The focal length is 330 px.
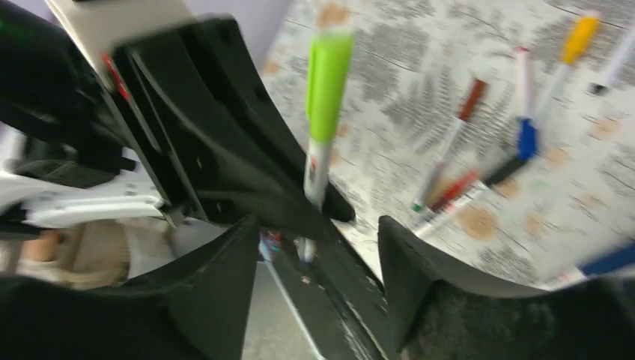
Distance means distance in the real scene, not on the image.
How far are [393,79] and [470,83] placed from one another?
3.93 inches

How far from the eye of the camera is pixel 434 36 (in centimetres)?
36.3

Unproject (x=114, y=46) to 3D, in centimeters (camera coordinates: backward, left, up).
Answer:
(-14.4, 9.2, 6.1)

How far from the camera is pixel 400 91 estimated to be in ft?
1.263

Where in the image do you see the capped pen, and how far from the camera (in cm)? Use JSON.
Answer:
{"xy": [327, 90], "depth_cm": 11.2}

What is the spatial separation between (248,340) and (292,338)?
113mm

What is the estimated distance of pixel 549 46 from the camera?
276mm

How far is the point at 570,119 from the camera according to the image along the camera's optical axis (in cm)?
25.6

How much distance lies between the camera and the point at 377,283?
35.9 cm

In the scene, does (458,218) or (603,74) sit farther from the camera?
(458,218)

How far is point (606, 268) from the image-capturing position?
217 mm

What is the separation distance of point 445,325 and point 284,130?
12.3 centimetres

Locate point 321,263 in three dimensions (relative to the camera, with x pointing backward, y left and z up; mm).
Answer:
(-425, -2, -104)

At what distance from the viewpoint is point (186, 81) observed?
5.72 inches

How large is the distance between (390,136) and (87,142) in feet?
0.964

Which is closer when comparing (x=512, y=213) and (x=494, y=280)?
(x=494, y=280)

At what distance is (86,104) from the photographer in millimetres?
194

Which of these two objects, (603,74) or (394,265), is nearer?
(394,265)
